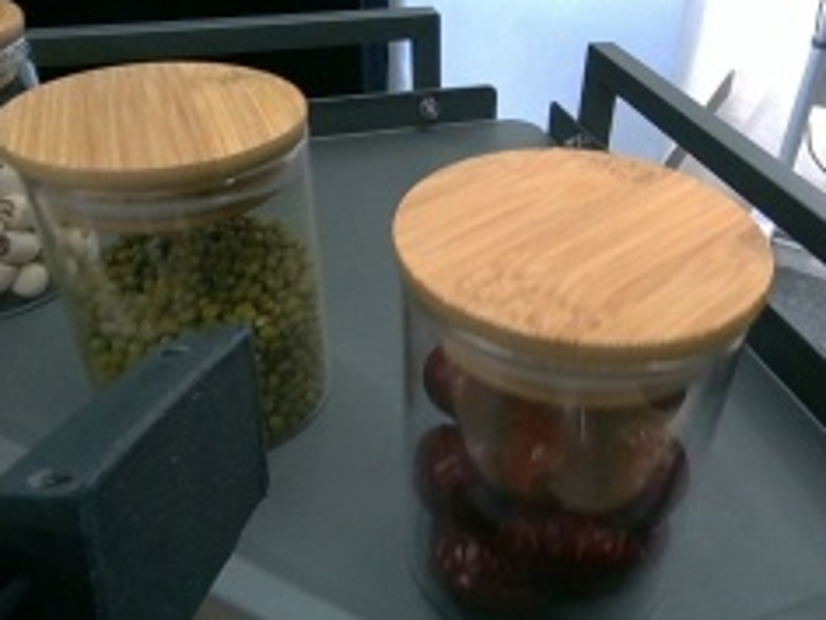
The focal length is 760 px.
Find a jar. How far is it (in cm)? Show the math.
Location: (586, 260)
Opposite edges: (407, 401), (722, 401)
Apparent span = 722 - 407 = 315 px
Physical span ≈ 5.7 cm
Distance from the camera = focal length × physical span / apparent span = 760 × 5.7 / 315 = 13.8 cm
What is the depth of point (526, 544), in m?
0.147
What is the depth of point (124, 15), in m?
1.372
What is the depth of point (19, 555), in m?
0.062
